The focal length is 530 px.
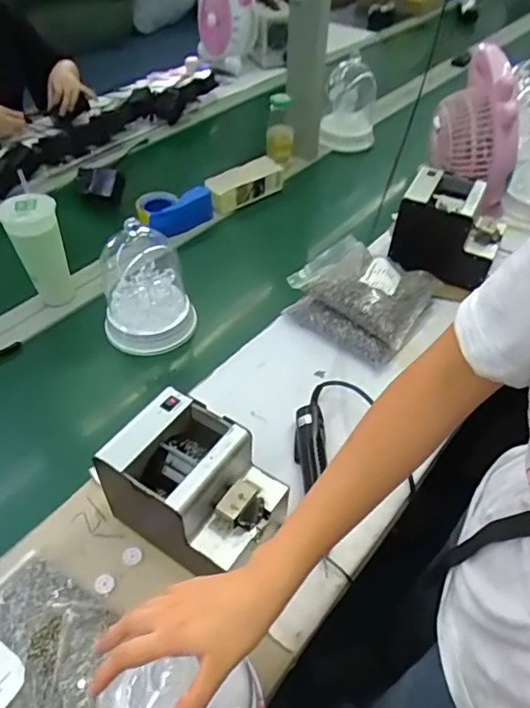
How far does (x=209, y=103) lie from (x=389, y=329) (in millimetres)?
1061

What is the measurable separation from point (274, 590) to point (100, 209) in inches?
42.58

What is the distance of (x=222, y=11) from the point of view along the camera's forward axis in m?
1.749

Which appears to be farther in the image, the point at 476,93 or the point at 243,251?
the point at 243,251

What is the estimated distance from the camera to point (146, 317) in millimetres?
900

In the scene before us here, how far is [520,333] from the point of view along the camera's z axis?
0.355m

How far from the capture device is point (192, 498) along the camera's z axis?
53.2cm

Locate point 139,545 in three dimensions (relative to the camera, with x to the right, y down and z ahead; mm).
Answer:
(-155, 235, 641)

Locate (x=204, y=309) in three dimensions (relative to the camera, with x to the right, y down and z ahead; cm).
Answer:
(-16.1, -11.6, 140.8)

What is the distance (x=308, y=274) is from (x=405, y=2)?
179.5cm

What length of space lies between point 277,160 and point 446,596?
39.01 inches

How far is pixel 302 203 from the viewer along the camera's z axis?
1379 millimetres

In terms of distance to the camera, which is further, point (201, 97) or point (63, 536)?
point (201, 97)

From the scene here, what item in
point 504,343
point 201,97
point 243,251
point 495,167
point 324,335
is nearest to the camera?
point 504,343

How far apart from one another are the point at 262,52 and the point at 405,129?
58.6 centimetres

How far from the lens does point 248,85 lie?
5.180 ft

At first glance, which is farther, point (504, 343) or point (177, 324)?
point (177, 324)

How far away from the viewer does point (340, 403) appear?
2.672 feet

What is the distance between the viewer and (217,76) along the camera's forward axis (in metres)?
1.659

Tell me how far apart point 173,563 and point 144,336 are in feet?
1.269

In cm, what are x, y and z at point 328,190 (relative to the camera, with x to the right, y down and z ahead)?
(17.1, -44.2, 145.8)

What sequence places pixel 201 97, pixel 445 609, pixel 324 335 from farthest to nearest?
1. pixel 201 97
2. pixel 324 335
3. pixel 445 609

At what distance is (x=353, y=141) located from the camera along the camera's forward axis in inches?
54.94
